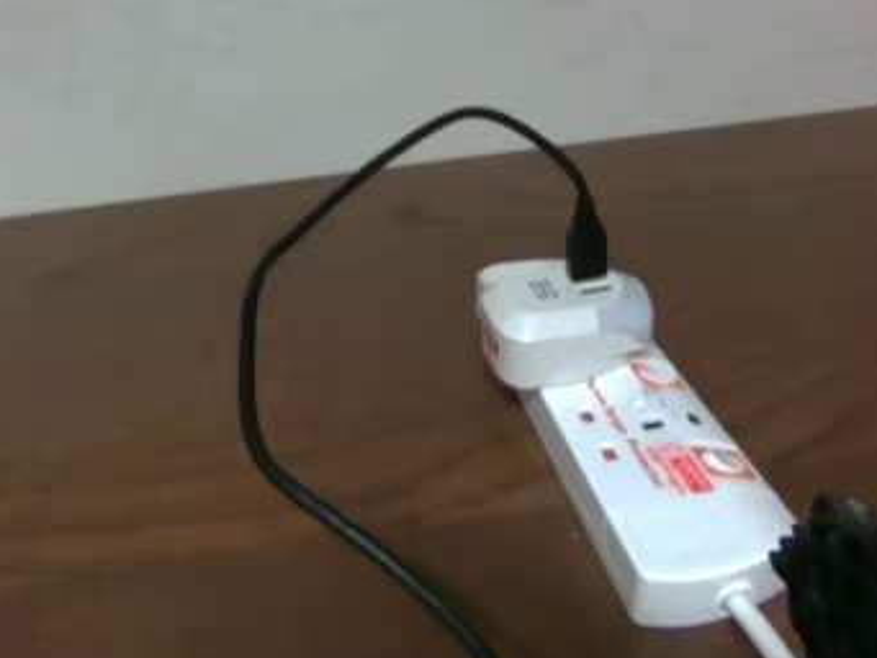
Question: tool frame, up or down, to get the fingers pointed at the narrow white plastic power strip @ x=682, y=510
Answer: You'd move down.

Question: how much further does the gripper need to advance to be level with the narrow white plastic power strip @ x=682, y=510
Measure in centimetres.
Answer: Approximately 16 cm.

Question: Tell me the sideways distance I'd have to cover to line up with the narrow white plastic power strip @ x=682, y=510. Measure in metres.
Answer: Just about 0.11 m to the right.

